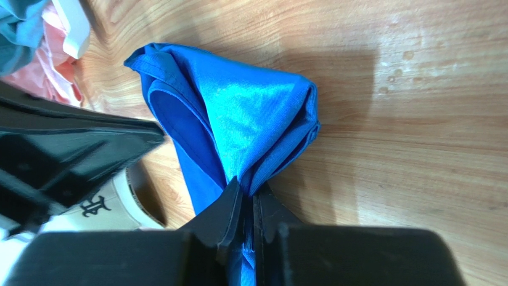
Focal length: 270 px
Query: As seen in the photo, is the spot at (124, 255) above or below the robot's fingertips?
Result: below
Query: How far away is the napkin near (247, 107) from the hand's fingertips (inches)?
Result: 1.7 inches
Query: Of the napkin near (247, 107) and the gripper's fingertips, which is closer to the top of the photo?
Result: the napkin near (247, 107)
